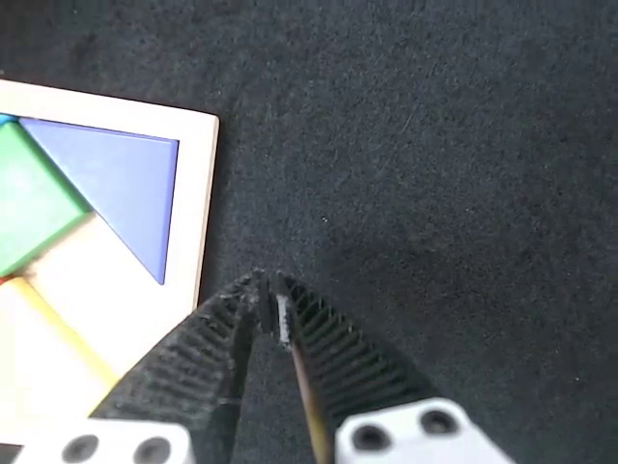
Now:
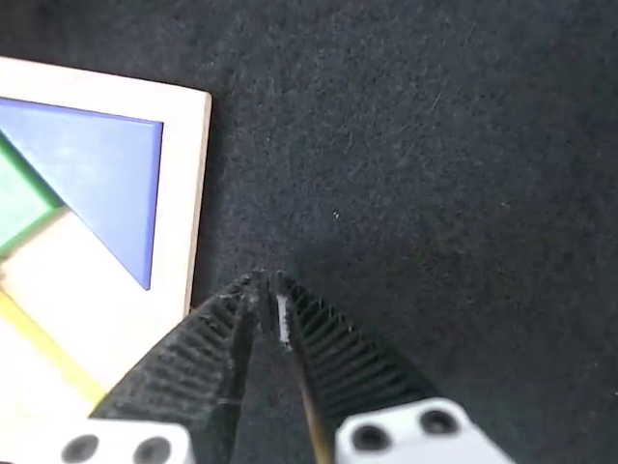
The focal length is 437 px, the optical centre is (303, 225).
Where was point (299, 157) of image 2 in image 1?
[293, 170]
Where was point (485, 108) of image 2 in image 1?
[448, 129]
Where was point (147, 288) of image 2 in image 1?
[161, 283]
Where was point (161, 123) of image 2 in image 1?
[177, 141]
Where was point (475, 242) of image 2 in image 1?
[445, 242]
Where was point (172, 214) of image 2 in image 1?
[185, 218]
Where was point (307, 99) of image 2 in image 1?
[299, 121]
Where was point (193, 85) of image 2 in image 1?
[204, 110]
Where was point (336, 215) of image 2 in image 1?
[325, 220]
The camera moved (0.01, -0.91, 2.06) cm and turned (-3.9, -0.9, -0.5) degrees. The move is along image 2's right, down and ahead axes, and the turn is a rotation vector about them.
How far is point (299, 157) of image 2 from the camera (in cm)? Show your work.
Same point in image 1: (293, 170)
Lens distortion: small
Corrected for the turn = (293, 170) rotated by (3.9, 0.9, 0.5) degrees = (300, 139)
Shift in y = 139 - 157 = -18 px
Pixels from centre = 139 - 225 = -86 px
Depth = (focal length * move down - pixels from centre * move ahead) / shift = (437 * (-0.91) - (-86) * 2.06) / (-18) = (-397.67 - (-177.16)) / (-18) = -220.51 / (-18) = 12.3 cm
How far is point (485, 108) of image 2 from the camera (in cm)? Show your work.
Same point in image 1: (448, 129)
Lens distortion: small
Corrected for the turn = (448, 129) rotated by (3.9, 0.9, 0.5) degrees = (459, 98)
Shift in x = 459 - 485 = -26 px
Pixels from centre = 459 - 303 = 156 px
Depth = (focal length * move right - pixels from centre * move ahead) / shift = (437 * 0.01 - 156 * 2.06) / (-26) = (4.37 - 321.36) / (-26) = -316.99 / (-26) = 12.2 cm
